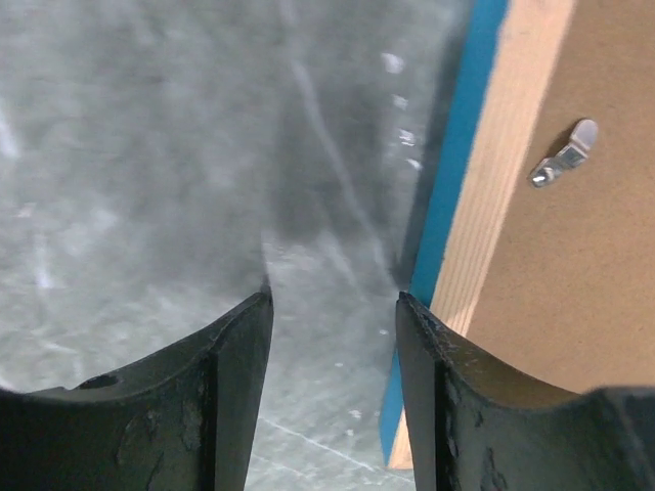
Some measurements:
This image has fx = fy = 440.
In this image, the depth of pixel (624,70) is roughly 11.5 cm.
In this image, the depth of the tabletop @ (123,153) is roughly 12.1 cm.
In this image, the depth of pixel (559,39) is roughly 10.9 cm.
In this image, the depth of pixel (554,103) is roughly 11.9 cm.
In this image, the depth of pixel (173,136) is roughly 12.0 cm.
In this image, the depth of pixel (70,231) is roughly 13.3 cm.
